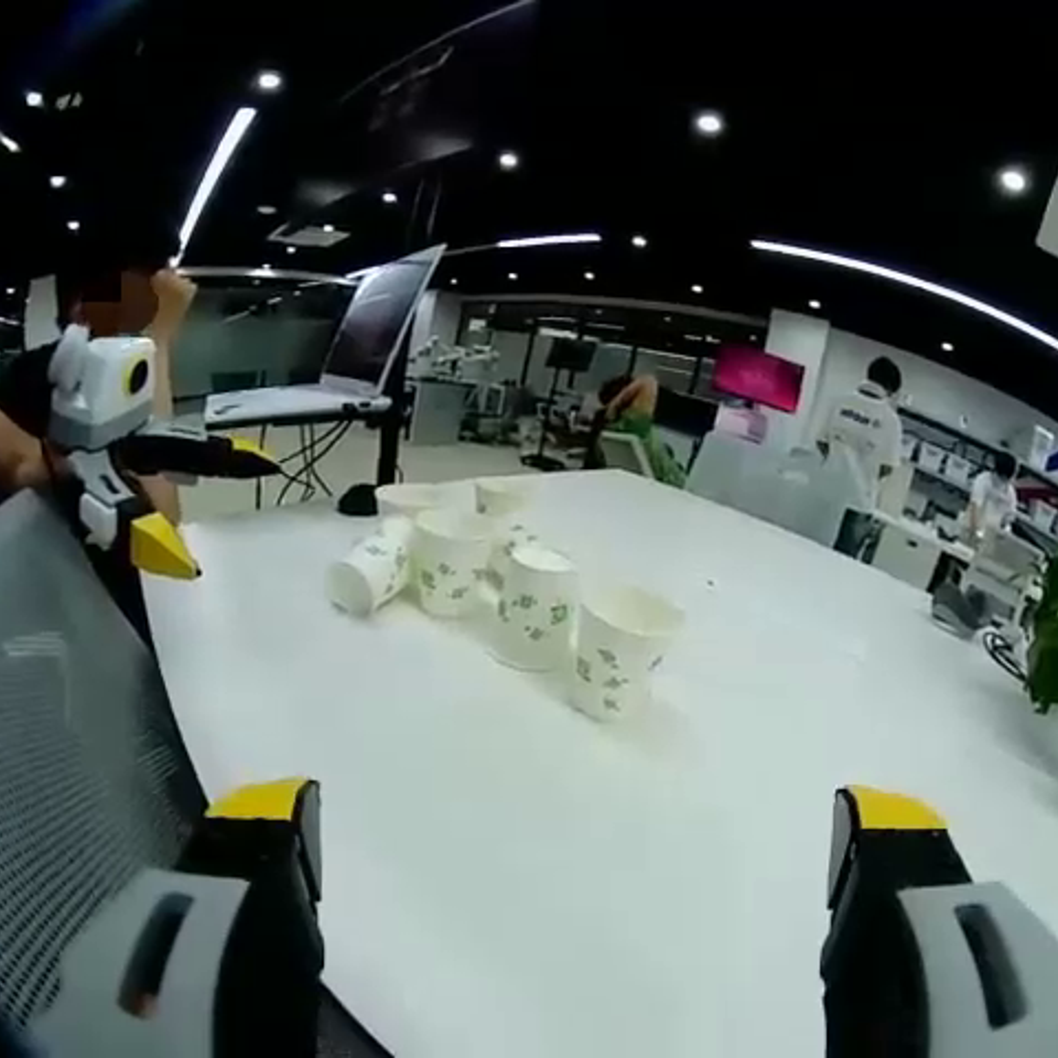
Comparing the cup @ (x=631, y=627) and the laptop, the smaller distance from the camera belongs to the cup.
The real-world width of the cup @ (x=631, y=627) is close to fifty-six millimetres.
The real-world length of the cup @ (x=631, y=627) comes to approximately one hundred millimetres.
